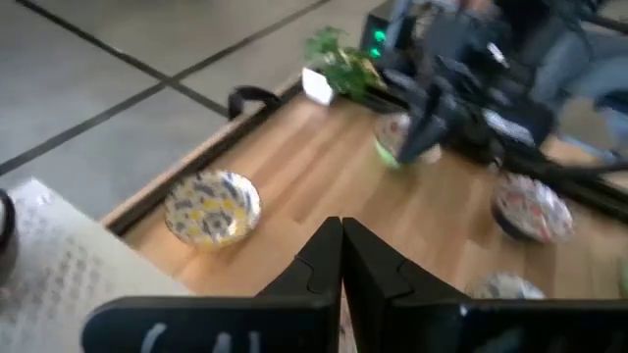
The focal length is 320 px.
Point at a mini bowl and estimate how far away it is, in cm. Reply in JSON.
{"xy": [502, 285], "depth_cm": 40.2}
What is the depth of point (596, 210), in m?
0.572
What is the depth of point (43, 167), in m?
1.472
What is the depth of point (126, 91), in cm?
189.4
